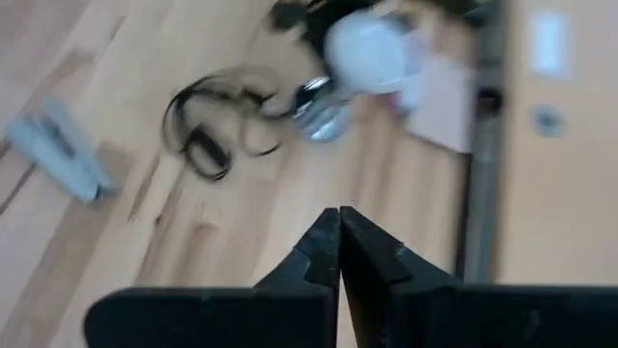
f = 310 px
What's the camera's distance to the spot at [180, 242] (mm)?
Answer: Its depth is about 386 mm.
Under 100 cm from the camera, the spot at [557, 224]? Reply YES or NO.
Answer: YES.
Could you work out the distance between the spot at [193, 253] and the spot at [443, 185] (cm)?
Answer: Close to 41 cm.
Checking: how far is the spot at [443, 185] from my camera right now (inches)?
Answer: Roughly 21 in.
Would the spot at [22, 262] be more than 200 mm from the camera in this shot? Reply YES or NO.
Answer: YES.
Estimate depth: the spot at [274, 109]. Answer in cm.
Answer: Looks like 47 cm.
